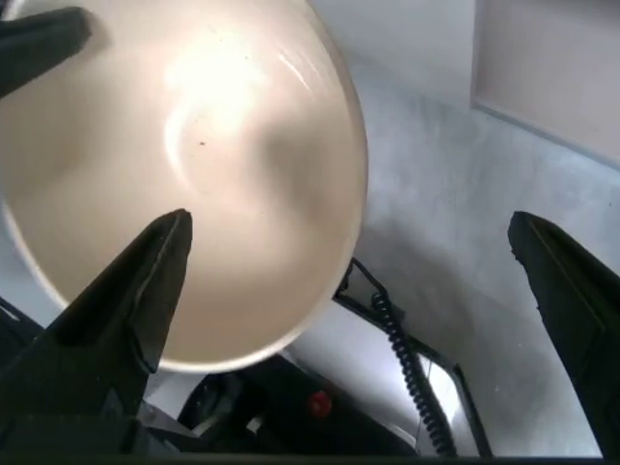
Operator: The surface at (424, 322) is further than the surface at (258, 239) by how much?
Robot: 524mm
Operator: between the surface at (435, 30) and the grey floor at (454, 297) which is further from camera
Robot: the grey floor at (454, 297)
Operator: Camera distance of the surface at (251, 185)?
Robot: 179mm
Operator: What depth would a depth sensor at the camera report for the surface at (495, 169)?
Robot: 677mm
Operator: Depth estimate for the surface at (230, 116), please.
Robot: 172mm
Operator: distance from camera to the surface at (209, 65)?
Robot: 162mm
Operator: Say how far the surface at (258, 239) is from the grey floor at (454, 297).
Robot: 579mm
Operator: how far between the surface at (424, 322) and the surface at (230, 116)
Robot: 608mm
